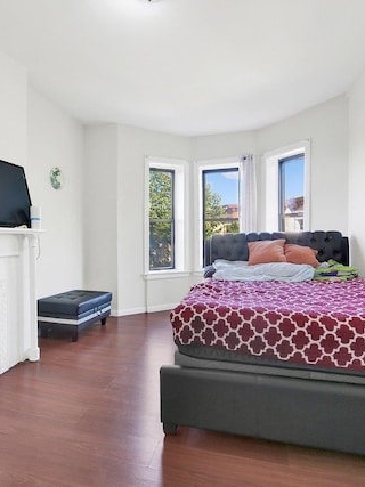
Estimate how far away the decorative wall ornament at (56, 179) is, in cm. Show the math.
Edges: (56, 166), (56, 190)
True size ≈ 29.9 cm
Size in the image = 190 − 166 = 24 px
Focal length ≈ 320 px
Depth = focal length × true size ÷ size in the image = 320 × 29.9 ÷ 24 = 398.7 cm
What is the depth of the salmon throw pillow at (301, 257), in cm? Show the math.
Edges: (284, 254), (318, 261)
True size ≈ 38.4 cm
Size in the image = √((318 − 284)² + (261 − 254)²) = 35 px
Depth = focal length × true size ÷ size in the image = 320 × 38.4 ÷ 35 = 351.1 cm
